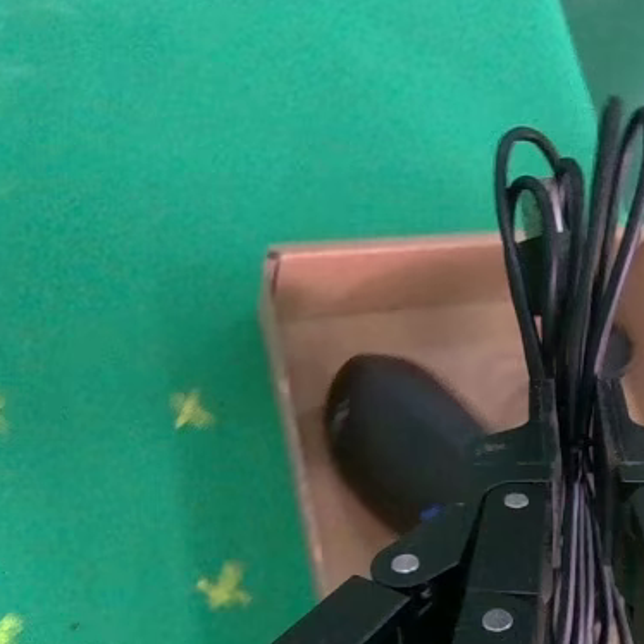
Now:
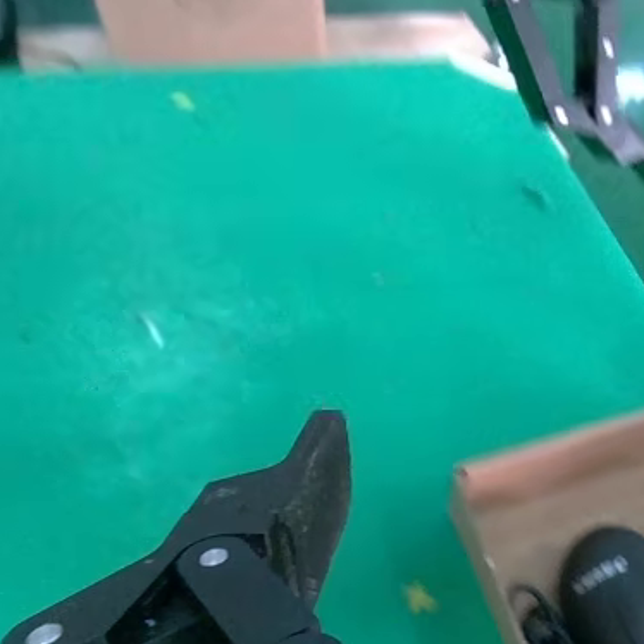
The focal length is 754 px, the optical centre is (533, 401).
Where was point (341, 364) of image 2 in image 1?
[144, 70]
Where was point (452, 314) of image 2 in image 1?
[320, 44]
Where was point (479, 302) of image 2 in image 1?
[362, 39]
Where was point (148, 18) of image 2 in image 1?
out of view
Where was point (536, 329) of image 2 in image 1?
[430, 95]
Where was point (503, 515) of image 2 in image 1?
[330, 323]
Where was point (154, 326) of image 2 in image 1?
out of view
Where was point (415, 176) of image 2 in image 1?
out of view
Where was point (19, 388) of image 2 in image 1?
out of view
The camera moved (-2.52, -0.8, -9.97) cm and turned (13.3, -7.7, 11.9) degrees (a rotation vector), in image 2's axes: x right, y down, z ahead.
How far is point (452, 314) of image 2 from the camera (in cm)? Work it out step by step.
Match in image 1: (320, 44)
Lens distortion: small
With the camera's turn undone = (320, 44) rotated by (-13.3, 7.7, -11.9) degrees = (392, 282)
Parallax in x = 392 - 452 = -60 px
Pixels from centre = 392 - 533 = -141 px
Depth = (focal length × move right - pixels from centre × move ahead) / parallax = (754 × (-2.52) - (-141) × (-9.97)) / (-60) = (-1900.08 - 1405.77) / (-60) = -3305.85 / (-60) = 55.1 cm
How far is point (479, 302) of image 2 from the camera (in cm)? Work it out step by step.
Match in image 1: (362, 39)
Lens distortion: small
With the camera's turn undone = (362, 39) rotated by (-13.3, 7.7, -11.9) degrees = (427, 269)
Parallax in x = 427 - 479 = -52 px
Pixels from centre = 427 - 533 = -106 px
Depth = (focal length × move right - pixels from centre × move ahead) / parallax = (754 × (-2.52) - (-106) × (-9.97)) / (-52) = (-1900.08 - 1056.82) / (-52) = -2956.9 / (-52) = 56.9 cm
